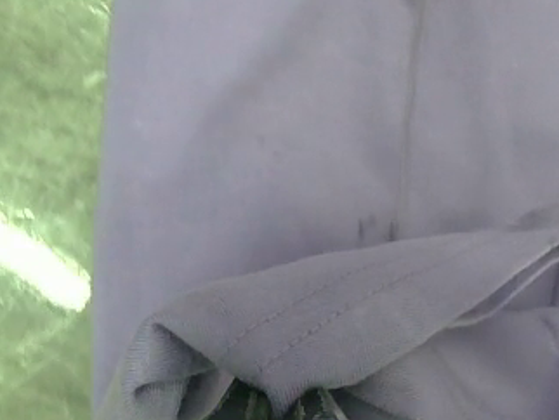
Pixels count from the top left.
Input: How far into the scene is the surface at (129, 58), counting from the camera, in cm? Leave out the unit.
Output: 22.6
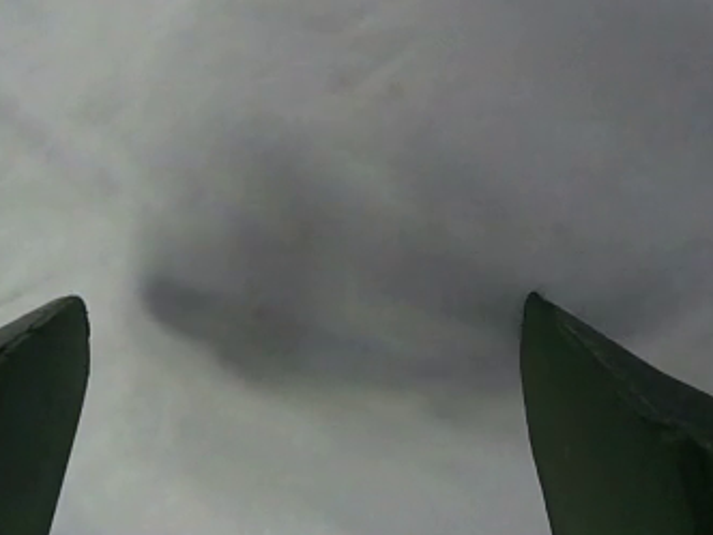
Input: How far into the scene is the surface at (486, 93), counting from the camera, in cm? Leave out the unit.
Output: 13.1
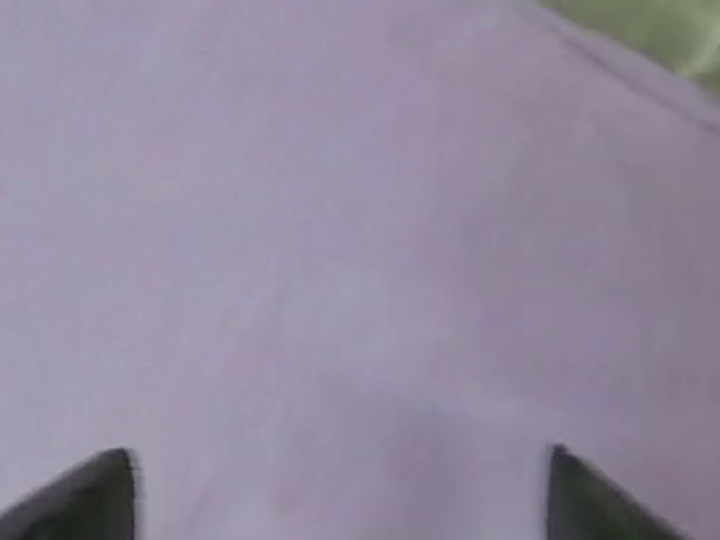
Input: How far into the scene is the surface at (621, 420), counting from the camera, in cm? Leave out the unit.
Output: 28.2
